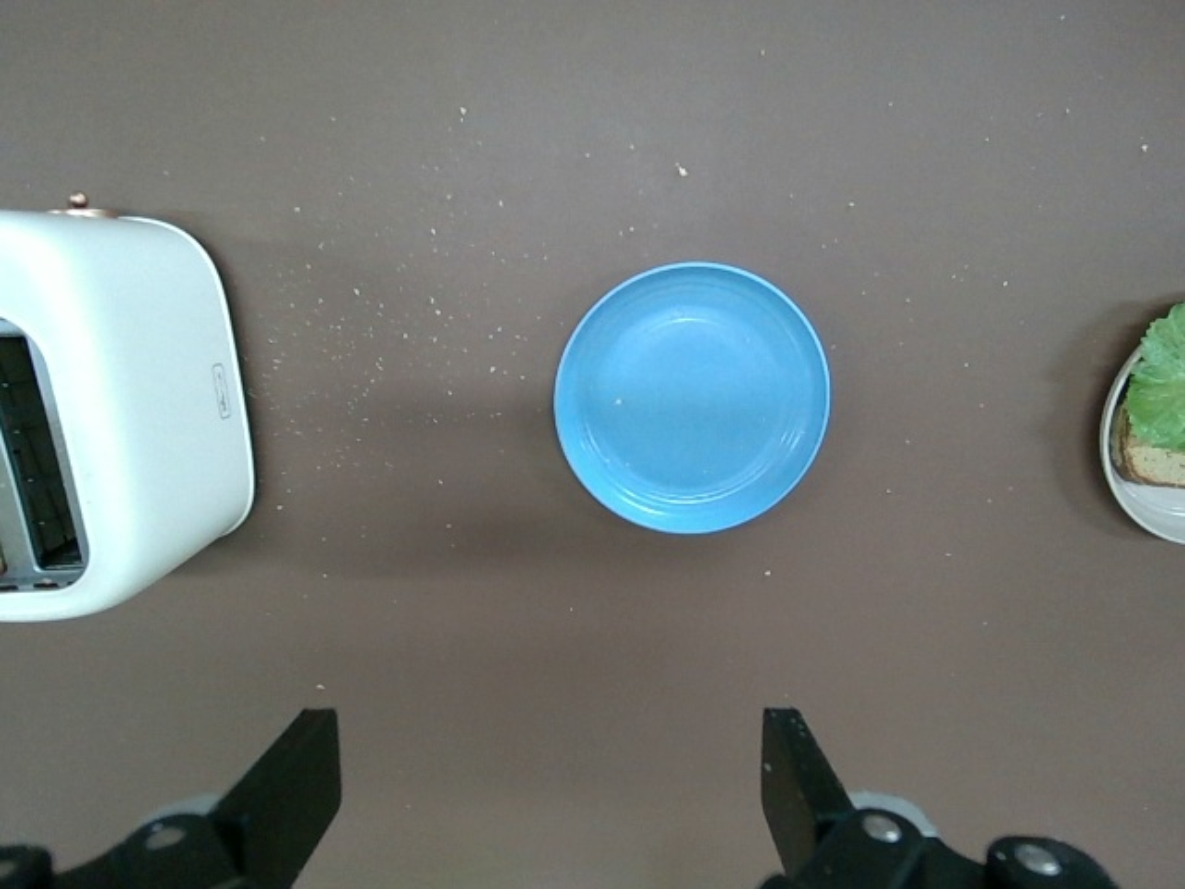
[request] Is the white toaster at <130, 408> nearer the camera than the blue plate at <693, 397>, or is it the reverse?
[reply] the white toaster
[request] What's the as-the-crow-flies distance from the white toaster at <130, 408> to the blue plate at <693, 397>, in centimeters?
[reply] ~35.6 centimeters
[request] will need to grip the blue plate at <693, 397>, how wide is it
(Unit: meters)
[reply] ~0.199 meters
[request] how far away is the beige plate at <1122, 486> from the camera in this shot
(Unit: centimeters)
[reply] ~54.7 centimeters
